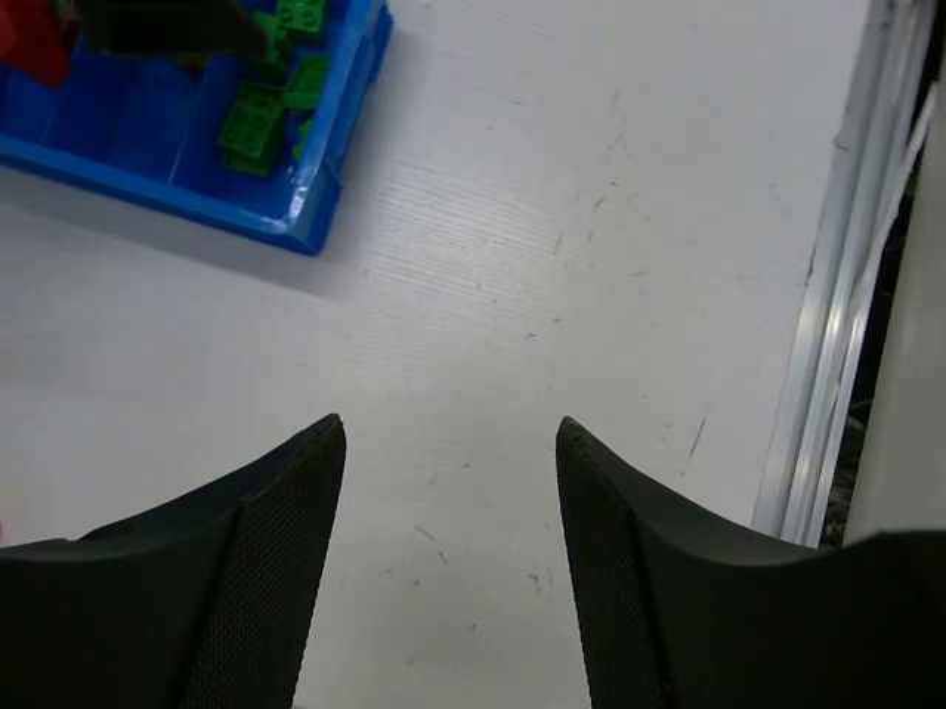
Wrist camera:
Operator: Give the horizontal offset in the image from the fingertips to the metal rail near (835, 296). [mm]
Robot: Right by 285 millimetres.
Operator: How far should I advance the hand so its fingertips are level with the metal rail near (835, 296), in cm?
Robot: Approximately 24.1 centimetres.
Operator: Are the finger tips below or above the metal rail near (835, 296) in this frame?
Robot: Below.
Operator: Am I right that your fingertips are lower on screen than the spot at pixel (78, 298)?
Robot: Yes.
